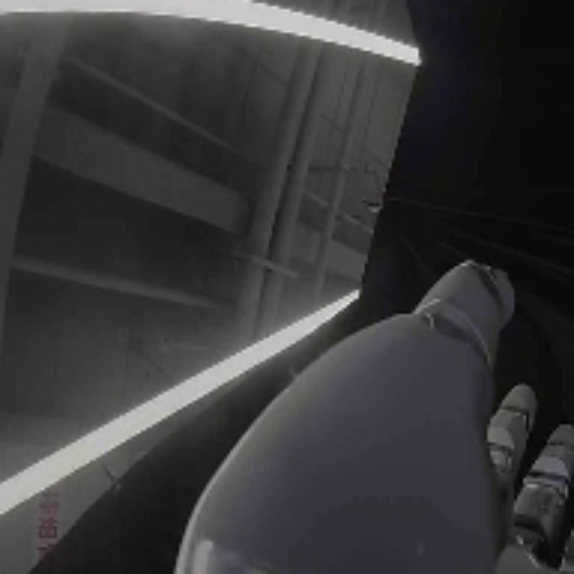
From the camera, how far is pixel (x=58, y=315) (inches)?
87.3 in.
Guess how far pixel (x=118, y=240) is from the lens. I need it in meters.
2.380 m.
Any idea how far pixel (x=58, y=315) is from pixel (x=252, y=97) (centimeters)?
182.4 cm.
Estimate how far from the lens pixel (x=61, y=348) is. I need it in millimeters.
2273 mm.
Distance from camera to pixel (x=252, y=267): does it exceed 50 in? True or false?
True.
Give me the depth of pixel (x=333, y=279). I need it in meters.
3.327 m.
